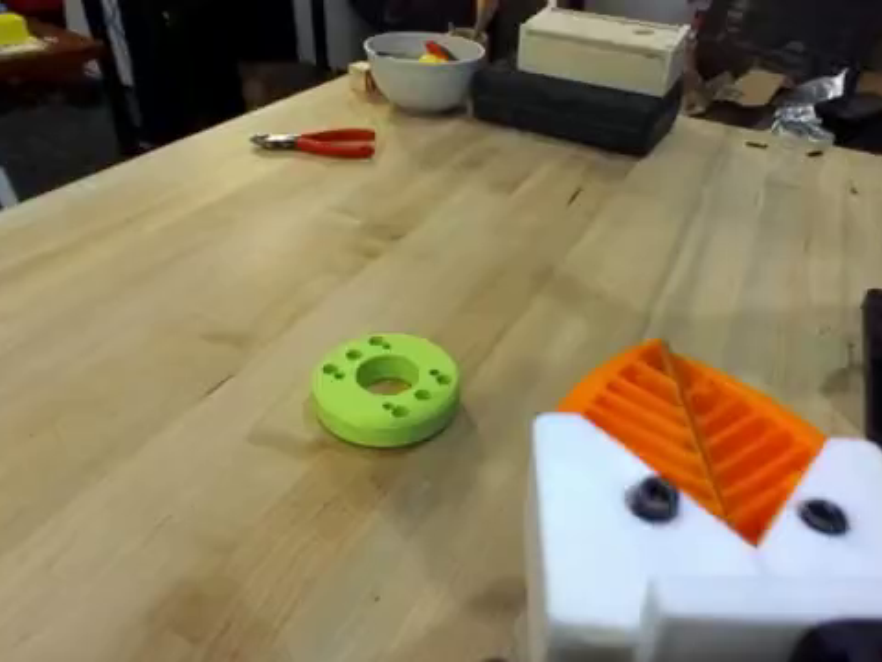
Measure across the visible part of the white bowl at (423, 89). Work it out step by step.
Physical size ≈ 12.3 cm
Endpoints: (372, 71), (474, 71)
Size in the image = 474 − 372 = 102 px
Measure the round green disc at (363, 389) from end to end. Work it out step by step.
Physical size ≈ 8.5 cm
Endpoints: (311, 389), (458, 389)
Size in the image = 458 − 311 = 147 px
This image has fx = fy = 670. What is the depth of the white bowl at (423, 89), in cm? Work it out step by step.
Depth = focal length × physical size ÷ size in the image = 670 × 12.3 ÷ 102 = 80.8 cm
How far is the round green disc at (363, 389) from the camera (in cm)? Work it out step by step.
Depth = focal length × physical size ÷ size in the image = 670 × 8.5 ÷ 147 = 38.7 cm
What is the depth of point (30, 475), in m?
0.346
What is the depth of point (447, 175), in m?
0.696
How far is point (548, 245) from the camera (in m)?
0.590
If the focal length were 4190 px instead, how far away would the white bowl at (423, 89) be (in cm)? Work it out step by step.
Depth = focal length × physical size ÷ size in the image = 4190 × 12.3 ÷ 102 = 505.3 cm
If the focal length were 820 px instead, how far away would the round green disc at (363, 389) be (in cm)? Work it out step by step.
Depth = focal length × physical size ÷ size in the image = 820 × 8.5 ÷ 147 = 47.4 cm
